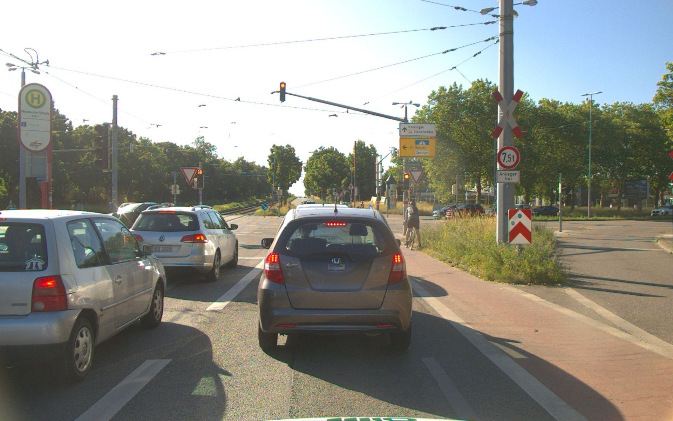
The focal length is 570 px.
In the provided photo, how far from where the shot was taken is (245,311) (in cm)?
832

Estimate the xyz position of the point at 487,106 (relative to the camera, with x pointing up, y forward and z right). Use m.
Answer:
(12.71, 75.41, 19.33)

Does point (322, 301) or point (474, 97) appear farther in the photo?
point (474, 97)

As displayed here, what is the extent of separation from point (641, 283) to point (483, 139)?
2528 inches

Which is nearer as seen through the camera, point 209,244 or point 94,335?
point 94,335

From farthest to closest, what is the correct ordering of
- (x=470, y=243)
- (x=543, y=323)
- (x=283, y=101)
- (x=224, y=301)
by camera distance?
(x=283, y=101) → (x=470, y=243) → (x=224, y=301) → (x=543, y=323)

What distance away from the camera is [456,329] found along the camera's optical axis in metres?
7.30

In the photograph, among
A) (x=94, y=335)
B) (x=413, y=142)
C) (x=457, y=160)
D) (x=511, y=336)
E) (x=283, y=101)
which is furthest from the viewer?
(x=457, y=160)

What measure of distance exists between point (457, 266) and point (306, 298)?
32.8 feet

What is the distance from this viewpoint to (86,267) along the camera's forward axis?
5.16 meters

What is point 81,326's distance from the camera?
4.80 meters

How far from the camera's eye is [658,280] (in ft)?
41.7

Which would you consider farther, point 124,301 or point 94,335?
point 124,301

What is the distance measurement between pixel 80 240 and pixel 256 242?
727 inches

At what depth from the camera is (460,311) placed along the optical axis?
28.3 feet

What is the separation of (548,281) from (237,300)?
668cm

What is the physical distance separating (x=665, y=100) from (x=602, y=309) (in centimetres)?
4849

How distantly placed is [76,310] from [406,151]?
26.1 m

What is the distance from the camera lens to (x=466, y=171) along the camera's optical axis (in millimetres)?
74410

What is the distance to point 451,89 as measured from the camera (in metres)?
78.5

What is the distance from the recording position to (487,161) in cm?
7403

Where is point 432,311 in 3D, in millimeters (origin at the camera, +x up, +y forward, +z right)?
(-1509, 8561, 1362)

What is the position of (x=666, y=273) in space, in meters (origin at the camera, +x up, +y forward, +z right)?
(-1.58, 14.14, 8.11)
